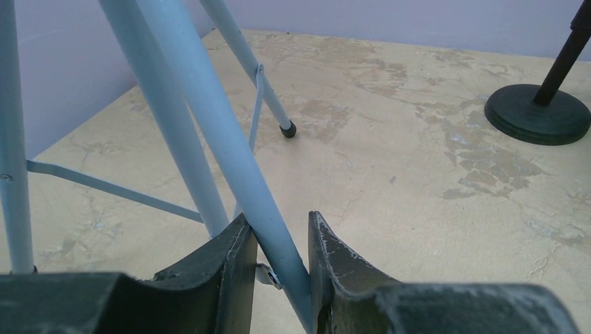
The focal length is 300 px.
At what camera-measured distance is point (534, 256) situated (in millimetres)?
246

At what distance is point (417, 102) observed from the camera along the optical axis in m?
0.395

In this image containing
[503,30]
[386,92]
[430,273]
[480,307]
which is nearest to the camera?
[480,307]

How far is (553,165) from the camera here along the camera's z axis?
0.987 feet

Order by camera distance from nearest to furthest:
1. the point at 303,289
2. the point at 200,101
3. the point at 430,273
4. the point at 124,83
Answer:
the point at 200,101 → the point at 303,289 → the point at 430,273 → the point at 124,83

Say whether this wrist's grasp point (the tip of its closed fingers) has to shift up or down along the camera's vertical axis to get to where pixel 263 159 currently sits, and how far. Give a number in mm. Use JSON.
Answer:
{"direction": "up", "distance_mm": 35}

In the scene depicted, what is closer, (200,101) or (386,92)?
(200,101)

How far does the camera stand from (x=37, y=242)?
0.326 m

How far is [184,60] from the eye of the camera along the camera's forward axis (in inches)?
3.84

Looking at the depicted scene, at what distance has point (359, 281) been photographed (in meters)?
0.068

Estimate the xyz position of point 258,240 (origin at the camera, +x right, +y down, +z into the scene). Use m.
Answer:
(-0.016, 0.028, 0.117)

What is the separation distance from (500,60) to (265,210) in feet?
1.549

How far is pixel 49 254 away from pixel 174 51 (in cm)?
33.7

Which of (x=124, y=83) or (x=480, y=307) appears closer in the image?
(x=480, y=307)

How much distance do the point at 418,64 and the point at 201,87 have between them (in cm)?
43.3

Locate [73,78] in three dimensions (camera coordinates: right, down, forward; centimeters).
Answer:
(-34.8, -13.8, 45.9)

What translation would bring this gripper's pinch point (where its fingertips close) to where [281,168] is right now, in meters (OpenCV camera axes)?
(-0.013, -0.025, 0.202)

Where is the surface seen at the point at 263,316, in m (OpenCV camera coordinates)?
(-0.029, 0.121, 0.244)

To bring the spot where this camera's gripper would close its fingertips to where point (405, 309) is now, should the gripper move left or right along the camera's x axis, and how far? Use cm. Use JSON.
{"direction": "right", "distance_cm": 1.8}

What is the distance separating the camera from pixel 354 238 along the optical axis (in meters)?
0.279

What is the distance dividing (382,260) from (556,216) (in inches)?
6.40

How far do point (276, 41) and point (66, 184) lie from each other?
409mm

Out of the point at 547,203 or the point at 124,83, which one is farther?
the point at 124,83

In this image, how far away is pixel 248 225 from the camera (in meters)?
0.115

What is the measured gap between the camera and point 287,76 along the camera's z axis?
1.572 ft

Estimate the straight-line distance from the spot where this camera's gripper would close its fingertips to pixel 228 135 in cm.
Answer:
5.9

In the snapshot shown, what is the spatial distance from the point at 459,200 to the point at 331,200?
0.124m
